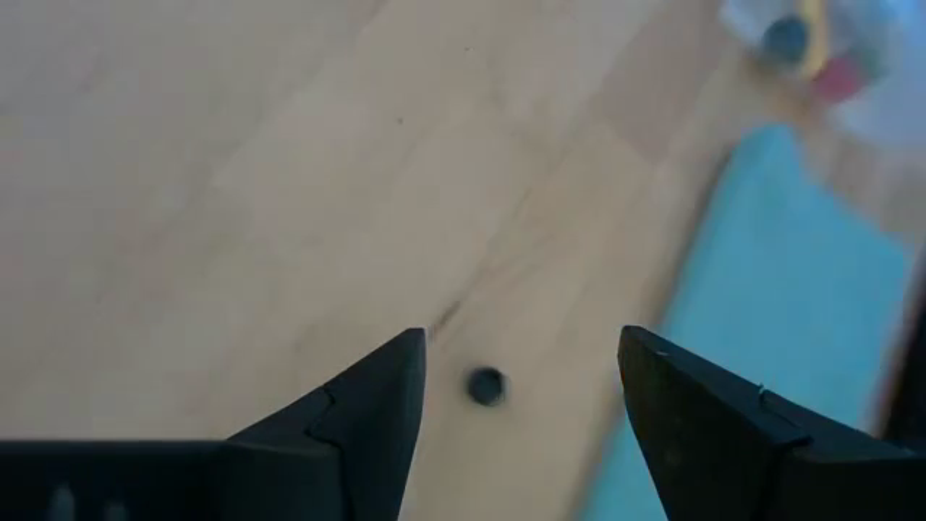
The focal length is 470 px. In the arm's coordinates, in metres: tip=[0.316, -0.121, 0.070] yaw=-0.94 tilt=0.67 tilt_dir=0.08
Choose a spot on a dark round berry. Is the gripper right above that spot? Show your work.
Dark round berry: pixel (485, 384)
Where the gripper would land: (406, 353)
Offset right in the picture ≈ 0.033 m
Offset up in the picture ≈ -0.012 m
Picture right, in the arm's axes = (cos(yaw), sin(yaw)) = (cos(-0.94), sin(-0.94)) = (0.590, -0.808)
Picture up, in the arm's axes = (-sin(yaw), cos(yaw)) = (0.808, 0.590)
Move = offset right · picture right + offset up · picture up = 0.033 · (0.590, -0.808) + (-0.012) · (0.808, 0.590) = (0.010, -0.034) m
Target = tip + move = (0.316, -0.121) + (0.010, -0.034) = (0.326, -0.155) m
Distance to move = √(0.010² + (-0.034)²) = 0.035 m
Lined up (within 0.02 m)? 0.035 ≥ 0.02, so no
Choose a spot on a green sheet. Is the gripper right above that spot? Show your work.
Green sheet: pixel (782, 290)
Where the gripper would land: (406, 353)
Offset right in the picture ≈ 0.204 m
Offset up in the picture ≈ 0.035 m
Picture right, in the arm's axes = (cos(yaw), sin(yaw)) = (cos(-0.94), sin(-0.94)) = (0.590, -0.808)
Picture up, in the arm's axes = (-sin(yaw), cos(yaw)) = (0.808, 0.590)
Move = offset right · picture right + offset up · picture up = 0.204 · (0.590, -0.808) + 0.035 · (0.808, 0.590) = (0.149, -0.144) m
Target = tip + move = (0.316, -0.121) + (0.149, -0.144) = (0.465, -0.265) m
Distance to move = √(0.149² + (-0.144)²) = 0.207 m
Lined up (within 0.02 m)? 0.207 ≥ 0.02, so no
